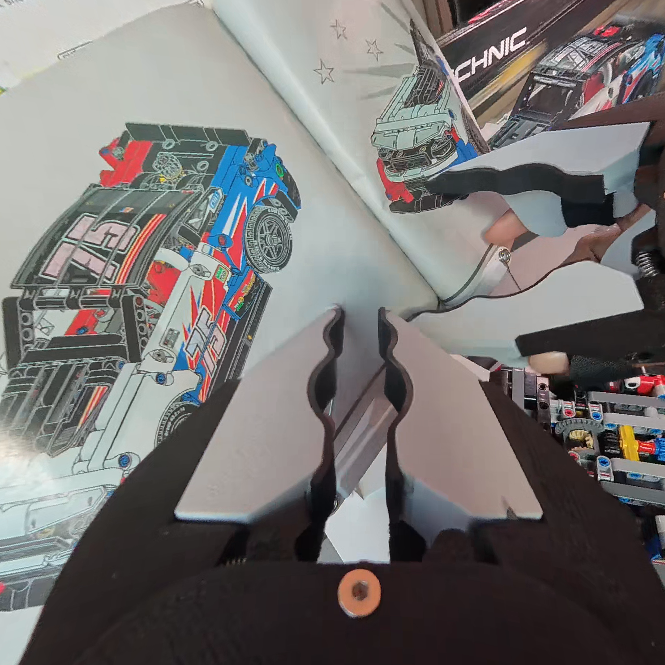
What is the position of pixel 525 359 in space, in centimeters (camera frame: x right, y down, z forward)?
(7.7, 1.1, 13.6)

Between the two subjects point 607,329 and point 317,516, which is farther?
point 607,329

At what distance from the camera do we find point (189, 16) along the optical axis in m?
0.168

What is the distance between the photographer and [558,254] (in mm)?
451

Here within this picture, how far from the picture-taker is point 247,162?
17.4 centimetres

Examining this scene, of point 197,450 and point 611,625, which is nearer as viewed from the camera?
point 611,625

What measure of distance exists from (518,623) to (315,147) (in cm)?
19.5

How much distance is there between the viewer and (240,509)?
0.213 ft

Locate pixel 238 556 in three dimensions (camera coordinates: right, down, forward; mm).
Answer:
(-16, 38, 61)

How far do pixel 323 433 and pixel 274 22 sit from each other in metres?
0.189

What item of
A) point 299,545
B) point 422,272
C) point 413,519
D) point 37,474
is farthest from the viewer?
point 299,545

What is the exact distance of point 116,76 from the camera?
6.25 inches

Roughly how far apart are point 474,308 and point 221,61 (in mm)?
157

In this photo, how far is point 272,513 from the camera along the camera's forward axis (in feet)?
0.212

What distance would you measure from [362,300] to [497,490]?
0.137 m

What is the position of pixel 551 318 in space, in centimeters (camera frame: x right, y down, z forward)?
(8.0, -0.5, 12.4)

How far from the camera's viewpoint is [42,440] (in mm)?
144

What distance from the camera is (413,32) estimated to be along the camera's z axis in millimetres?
196

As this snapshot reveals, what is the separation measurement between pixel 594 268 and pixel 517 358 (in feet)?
0.136

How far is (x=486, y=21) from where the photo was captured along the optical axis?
0.339 metres

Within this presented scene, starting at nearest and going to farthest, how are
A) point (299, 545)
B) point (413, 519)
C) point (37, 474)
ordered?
point (413, 519)
point (37, 474)
point (299, 545)

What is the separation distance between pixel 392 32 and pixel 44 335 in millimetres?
213
